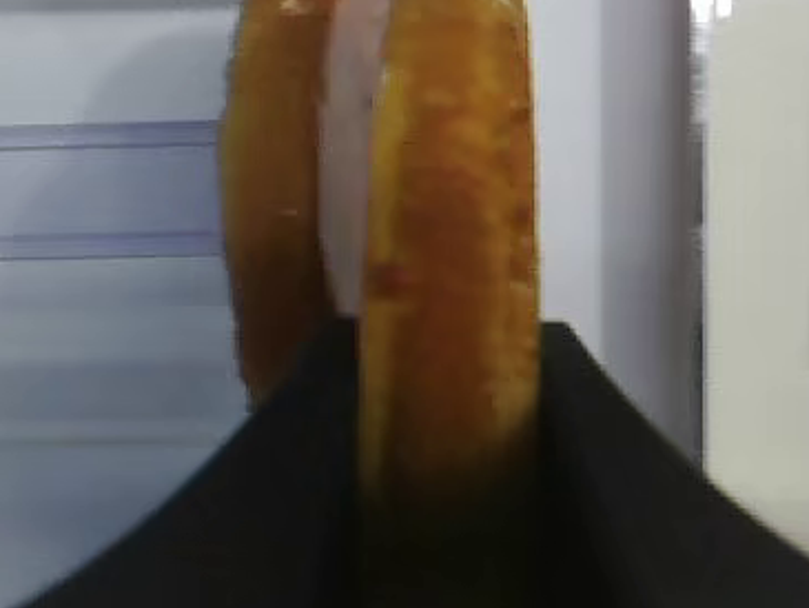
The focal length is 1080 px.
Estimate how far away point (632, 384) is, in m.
0.267
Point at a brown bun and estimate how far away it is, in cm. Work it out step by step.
Pixel: (451, 260)
Opposite edges: (363, 330), (538, 332)
Size in pixels = sqrt((538 - 363)**2 + (332 - 330)**2) = 175 px
Physical size ~ 1.6 cm
Distance from the camera = focal length * physical size / size in pixels = 1080 * 1.6 / 175 = 9.9 cm
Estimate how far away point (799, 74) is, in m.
0.257
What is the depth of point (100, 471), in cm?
28.3
